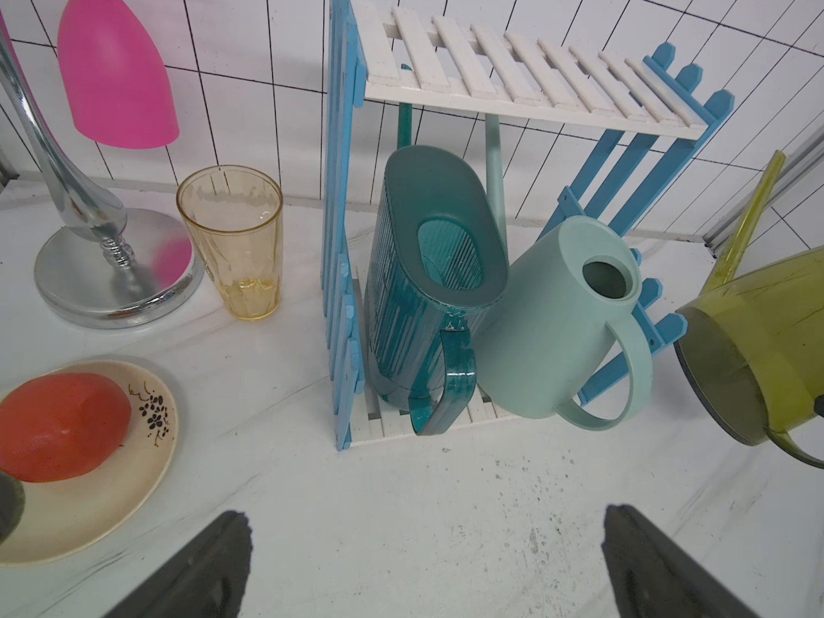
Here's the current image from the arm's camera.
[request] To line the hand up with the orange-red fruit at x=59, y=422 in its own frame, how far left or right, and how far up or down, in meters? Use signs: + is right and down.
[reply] -0.252, 0.096
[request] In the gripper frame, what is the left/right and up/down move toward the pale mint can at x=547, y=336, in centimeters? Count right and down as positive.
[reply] 12.1, 7.5
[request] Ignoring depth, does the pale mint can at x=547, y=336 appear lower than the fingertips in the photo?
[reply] no
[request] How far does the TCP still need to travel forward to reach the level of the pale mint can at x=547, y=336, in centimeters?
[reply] 21.7
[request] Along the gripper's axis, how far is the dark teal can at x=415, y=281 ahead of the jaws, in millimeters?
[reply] 158
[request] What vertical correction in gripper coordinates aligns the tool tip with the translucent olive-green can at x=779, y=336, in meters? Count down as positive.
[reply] 0.074
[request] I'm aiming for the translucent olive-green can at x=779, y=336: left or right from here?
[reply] right
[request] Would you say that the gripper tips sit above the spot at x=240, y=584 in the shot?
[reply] yes
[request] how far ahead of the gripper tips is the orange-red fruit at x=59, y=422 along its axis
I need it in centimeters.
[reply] 13.9
